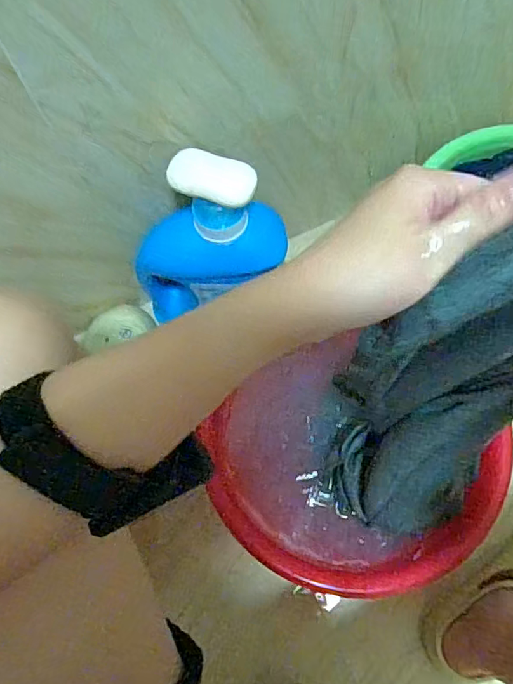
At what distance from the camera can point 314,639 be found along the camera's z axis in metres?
0.655

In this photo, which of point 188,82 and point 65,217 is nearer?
point 188,82

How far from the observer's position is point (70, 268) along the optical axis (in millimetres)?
633

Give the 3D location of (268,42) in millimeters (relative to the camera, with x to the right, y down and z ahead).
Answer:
(11, -276, 467)

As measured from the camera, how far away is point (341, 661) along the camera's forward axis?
640mm

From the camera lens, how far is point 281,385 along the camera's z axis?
0.629 m

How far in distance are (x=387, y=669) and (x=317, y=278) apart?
1.986ft

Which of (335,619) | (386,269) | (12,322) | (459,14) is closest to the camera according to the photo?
(386,269)

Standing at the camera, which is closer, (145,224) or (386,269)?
(386,269)

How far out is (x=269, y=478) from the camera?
2.025 feet

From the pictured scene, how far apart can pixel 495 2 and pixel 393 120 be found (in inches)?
6.13

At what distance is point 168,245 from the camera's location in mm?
632

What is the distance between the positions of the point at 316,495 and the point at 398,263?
18.26 inches

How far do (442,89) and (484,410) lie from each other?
17.78 inches

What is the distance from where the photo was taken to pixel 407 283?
0.218 m

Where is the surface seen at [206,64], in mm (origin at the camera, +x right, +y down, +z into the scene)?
(-45, -248, 453)

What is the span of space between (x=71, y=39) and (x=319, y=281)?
310 mm

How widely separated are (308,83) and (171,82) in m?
0.160

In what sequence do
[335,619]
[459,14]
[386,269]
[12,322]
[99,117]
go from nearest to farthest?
[386,269], [12,322], [99,117], [459,14], [335,619]

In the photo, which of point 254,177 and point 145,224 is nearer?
point 254,177

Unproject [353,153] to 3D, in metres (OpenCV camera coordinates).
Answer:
(0.129, -0.252, 0.676)

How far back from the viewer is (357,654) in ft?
2.100

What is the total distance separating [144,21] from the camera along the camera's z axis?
1.281ft
